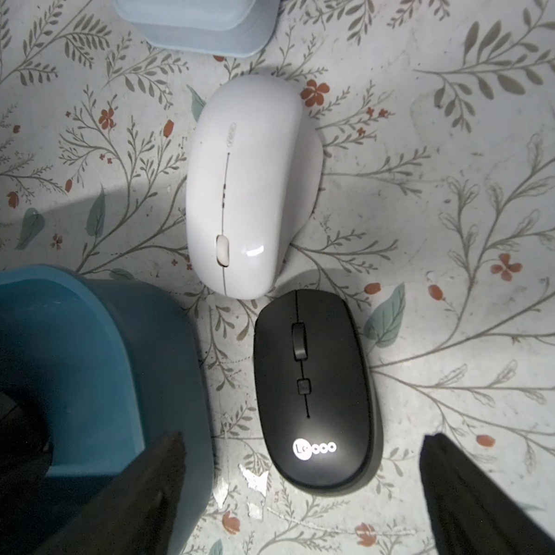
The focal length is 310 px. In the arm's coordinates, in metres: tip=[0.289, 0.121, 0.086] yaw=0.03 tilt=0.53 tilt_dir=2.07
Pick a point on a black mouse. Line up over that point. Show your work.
Black mouse: at (317, 403)
Where the gripper would land: (334, 389)
Error right in the image ~ -0.008 m
Error up in the image ~ -0.006 m
Image right, in the arm's axes = (cos(yaw), sin(yaw)) = (cos(0.03), sin(0.03)) = (1.000, 0.030)
Image up, in the arm's axes = (-sin(yaw), cos(yaw)) = (-0.030, 1.000)
Move = error right * image right + error up * image up = -0.008 * (1.000, 0.030) + (-0.006) * (-0.030, 1.000) = (-0.008, -0.006) m
New position = tip + move = (0.289, 0.121) + (-0.008, -0.006) = (0.281, 0.115) m
Distance to move = sqrt((-0.008)**2 + (-0.006)**2) = 0.010 m
Lined up to begin with (within 0.02 m)? 0.010 < 0.02, so yes
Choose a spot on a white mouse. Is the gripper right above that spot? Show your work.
White mouse: at (255, 157)
Where the gripper would land: (334, 389)
Error right in the image ~ -0.038 m
Error up in the image ~ 0.101 m
Image right, in the arm's axes = (cos(yaw), sin(yaw)) = (cos(0.03), sin(0.03)) = (1.000, 0.030)
Image up, in the arm's axes = (-sin(yaw), cos(yaw)) = (-0.030, 1.000)
Move = error right * image right + error up * image up = -0.038 * (1.000, 0.030) + 0.101 * (-0.030, 1.000) = (-0.041, 0.100) m
New position = tip + move = (0.289, 0.121) + (-0.041, 0.100) = (0.248, 0.221) m
Distance to move = sqrt((-0.041)**2 + 0.100**2) = 0.108 m
Lined up (within 0.02 m)? 0.108 >= 0.02, so no
